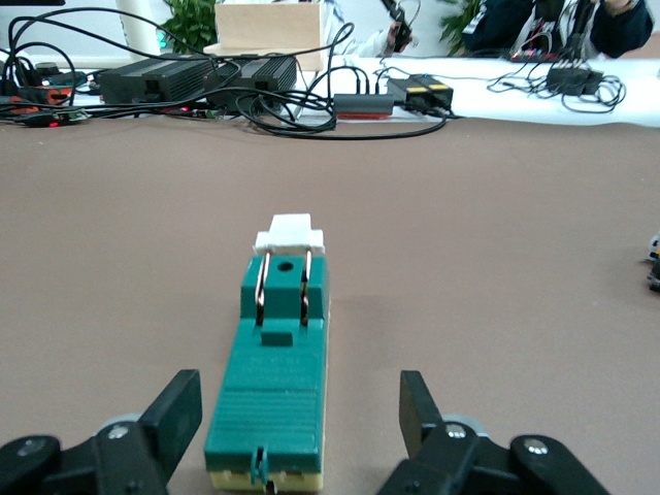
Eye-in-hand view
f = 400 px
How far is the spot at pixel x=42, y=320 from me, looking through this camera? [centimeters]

About 24.3 cm.

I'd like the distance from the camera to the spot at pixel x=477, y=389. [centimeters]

About 20.0 cm.

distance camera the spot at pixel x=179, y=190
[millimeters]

About 397 mm.

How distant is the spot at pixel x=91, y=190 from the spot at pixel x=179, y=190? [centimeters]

About 9.0 cm.

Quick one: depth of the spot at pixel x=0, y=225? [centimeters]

About 34.1 cm.

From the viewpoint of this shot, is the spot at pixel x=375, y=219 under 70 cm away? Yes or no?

Yes.

